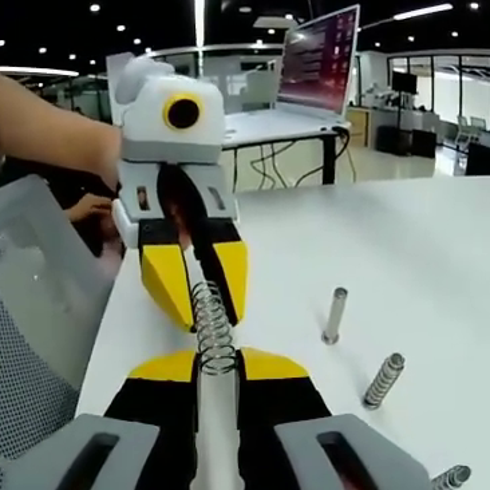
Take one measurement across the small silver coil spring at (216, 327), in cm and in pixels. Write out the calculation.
Actual size ≈ 1.7 cm
Edges: (196, 330), (231, 325)
Size in pixels = √((231 − 196)² + (330 − 325)²) = 35 px
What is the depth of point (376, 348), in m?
0.21
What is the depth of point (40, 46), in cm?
372.2
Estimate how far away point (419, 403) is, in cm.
14.5
